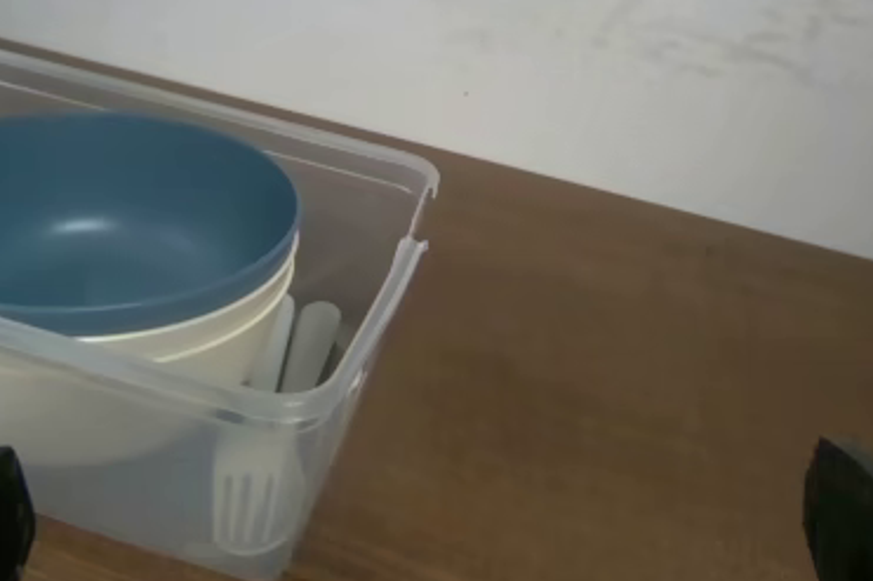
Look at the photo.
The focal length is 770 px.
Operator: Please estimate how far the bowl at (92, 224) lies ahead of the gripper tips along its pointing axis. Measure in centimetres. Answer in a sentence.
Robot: The fingertips would draw level with the bowl at (92, 224) after a forward move of 26.3 centimetres.
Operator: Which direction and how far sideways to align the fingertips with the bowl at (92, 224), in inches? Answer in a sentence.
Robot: Compared with the fingertips, the bowl at (92, 224) sits off to the side by 5.9 inches to the left.
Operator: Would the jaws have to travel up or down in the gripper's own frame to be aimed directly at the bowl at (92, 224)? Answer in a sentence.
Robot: To aim directly at the bowl at (92, 224), the end effector must shift, in its own frame, down.
